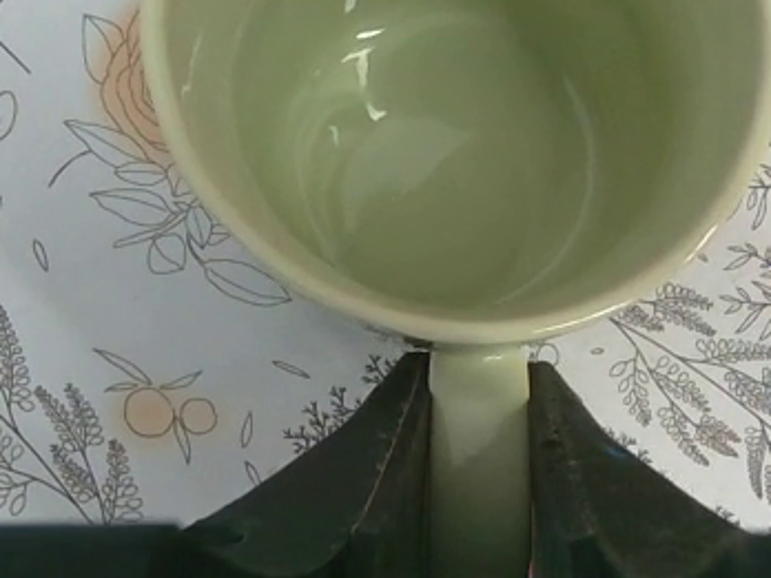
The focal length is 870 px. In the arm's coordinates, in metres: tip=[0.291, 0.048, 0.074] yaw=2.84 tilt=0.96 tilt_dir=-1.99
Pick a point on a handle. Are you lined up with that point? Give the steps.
Handle: at (477, 499)
Spot straight below the gripper: (479, 381)
Error right in the picture ~ -0.004 m
Error up in the picture ~ -0.016 m
Picture right, in the arm's axes = (cos(yaw), sin(yaw)) = (cos(2.84), sin(2.84)) = (-0.955, 0.297)
Picture up, in the arm's axes = (-sin(yaw), cos(yaw)) = (-0.297, -0.955)
Move = error right * picture right + error up * picture up = -0.004 * (-0.955, 0.297) + (-0.016) * (-0.297, -0.955) = (0.009, 0.014) m
Target = tip + move = (0.291, 0.048) + (0.009, 0.014) = (0.300, 0.062) m
Distance to move = sqrt(0.009**2 + 0.014**2) = 0.017 m
Lined up (within 0.02 m)? 0.017 < 0.02, so yes
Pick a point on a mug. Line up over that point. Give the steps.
Mug: at (464, 1)
Spot straight below the gripper: (479, 381)
Error right in the picture ~ -0.001 m
Error up in the picture ~ 0.072 m
Picture right, in the arm's axes = (cos(yaw), sin(yaw)) = (cos(2.84), sin(2.84)) = (-0.955, 0.297)
Picture up, in the arm's axes = (-sin(yaw), cos(yaw)) = (-0.297, -0.955)
Move = error right * picture right + error up * picture up = -0.001 * (-0.955, 0.297) + 0.072 * (-0.297, -0.955) = (-0.020, -0.069) m
Target = tip + move = (0.291, 0.048) + (-0.020, -0.069) = (0.271, -0.021) m
Distance to move = sqrt((-0.020)**2 + (-0.069)**2) = 0.072 m
Lined up already (within 0.02 m)? 0.072 >= 0.02, so no
